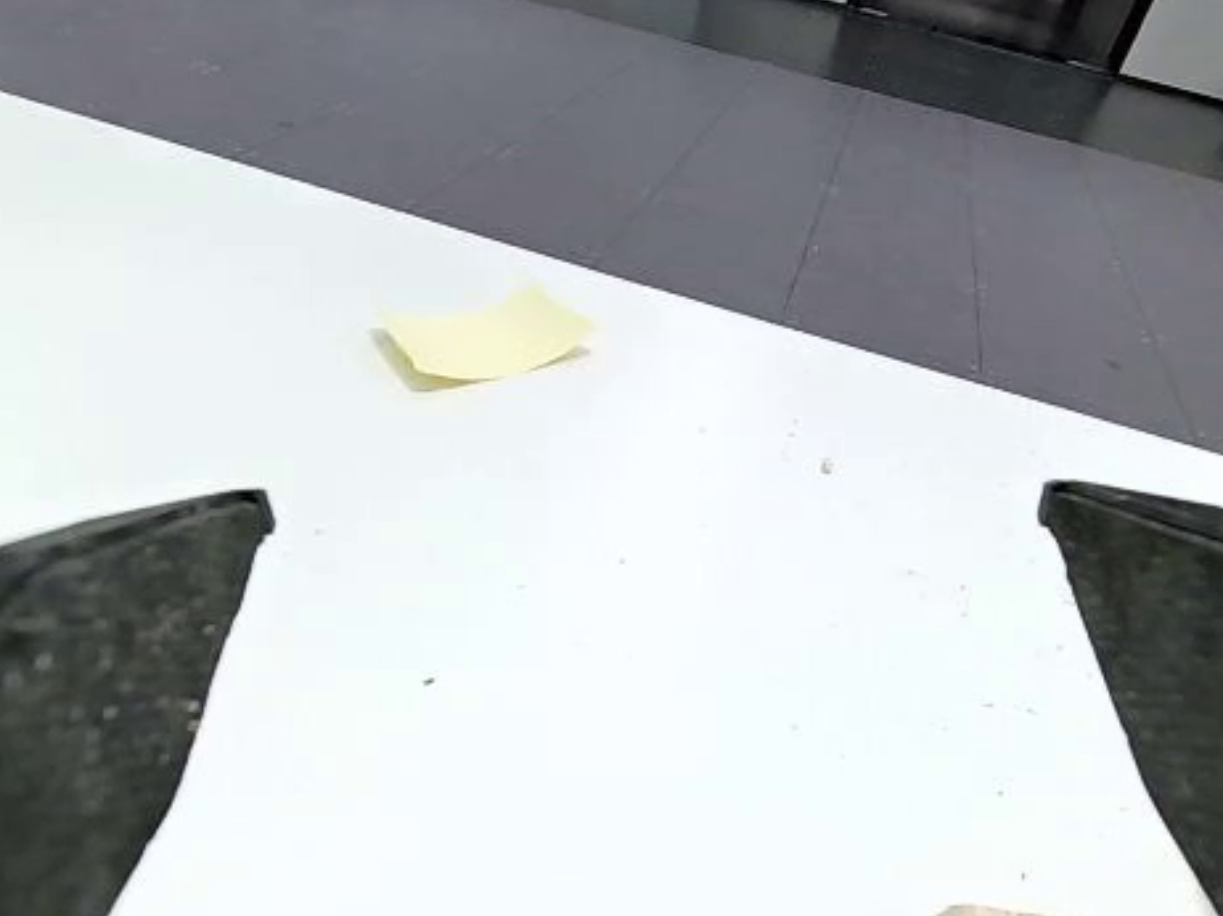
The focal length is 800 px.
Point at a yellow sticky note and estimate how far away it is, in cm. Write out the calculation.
Position in the image: (485, 337)
Edges: (407, 356), (583, 318)
Size in the image = √((583 - 407)² + (356 - 318)²) = 180 px
Real size ≈ 8.5 cm
Depth = focal length · real size / size in the image = 800 · 8.5 / 180 = 37.8 cm
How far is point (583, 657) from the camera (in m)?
0.242
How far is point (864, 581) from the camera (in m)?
0.291
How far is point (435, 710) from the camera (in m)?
0.219
